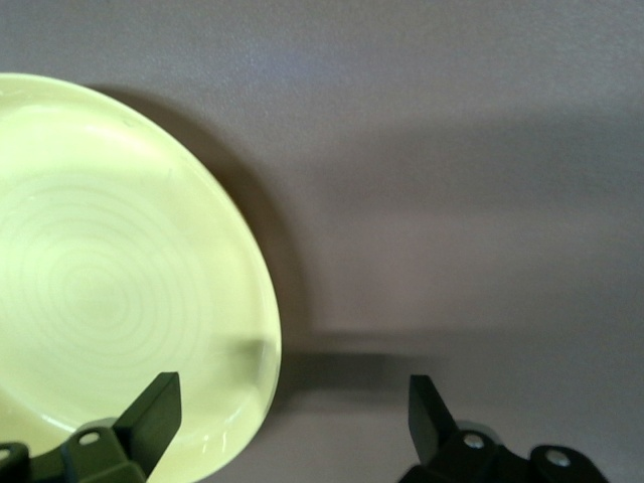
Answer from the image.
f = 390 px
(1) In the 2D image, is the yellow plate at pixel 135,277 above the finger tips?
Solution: yes
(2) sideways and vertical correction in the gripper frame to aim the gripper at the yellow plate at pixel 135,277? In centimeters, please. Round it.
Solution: 7 cm to the left, 5 cm up
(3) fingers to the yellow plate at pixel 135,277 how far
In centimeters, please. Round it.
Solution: ~8 cm
